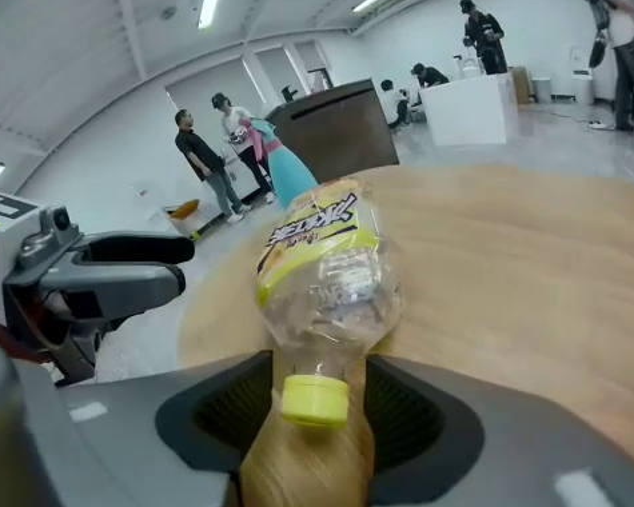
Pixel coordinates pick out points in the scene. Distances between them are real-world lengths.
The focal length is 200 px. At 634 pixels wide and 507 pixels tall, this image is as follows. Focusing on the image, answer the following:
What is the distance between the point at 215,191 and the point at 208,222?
0.87 metres

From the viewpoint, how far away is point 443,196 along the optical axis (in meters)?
0.23

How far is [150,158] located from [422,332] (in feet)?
12.48

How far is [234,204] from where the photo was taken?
273.5 cm

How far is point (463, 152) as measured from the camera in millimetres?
1320

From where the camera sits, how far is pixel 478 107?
3.742ft

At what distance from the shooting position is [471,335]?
0.332ft

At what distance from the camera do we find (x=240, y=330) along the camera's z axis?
208mm

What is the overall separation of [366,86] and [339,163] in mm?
614

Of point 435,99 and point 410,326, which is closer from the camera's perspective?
point 410,326

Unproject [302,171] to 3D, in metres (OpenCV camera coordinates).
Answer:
(-0.026, -0.146, 0.343)

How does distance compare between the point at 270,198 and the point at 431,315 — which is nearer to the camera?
the point at 431,315

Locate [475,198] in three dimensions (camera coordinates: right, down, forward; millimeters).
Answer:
(185, -65, 194)

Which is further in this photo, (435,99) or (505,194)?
(435,99)

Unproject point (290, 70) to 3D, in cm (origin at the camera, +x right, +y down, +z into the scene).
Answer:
(-57.6, -379.2, 330.6)

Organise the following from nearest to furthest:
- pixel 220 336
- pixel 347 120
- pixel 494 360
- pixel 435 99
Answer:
1. pixel 494 360
2. pixel 220 336
3. pixel 347 120
4. pixel 435 99

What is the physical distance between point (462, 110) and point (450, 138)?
0.952 ft

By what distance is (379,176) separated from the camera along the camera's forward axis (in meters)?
0.37

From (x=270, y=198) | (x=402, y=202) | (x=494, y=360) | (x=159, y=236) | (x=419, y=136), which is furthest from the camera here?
(x=270, y=198)

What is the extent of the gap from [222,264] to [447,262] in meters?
0.39

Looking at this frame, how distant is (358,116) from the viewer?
1092 millimetres

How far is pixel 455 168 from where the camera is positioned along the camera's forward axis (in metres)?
0.26

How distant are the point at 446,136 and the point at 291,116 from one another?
155.1 centimetres
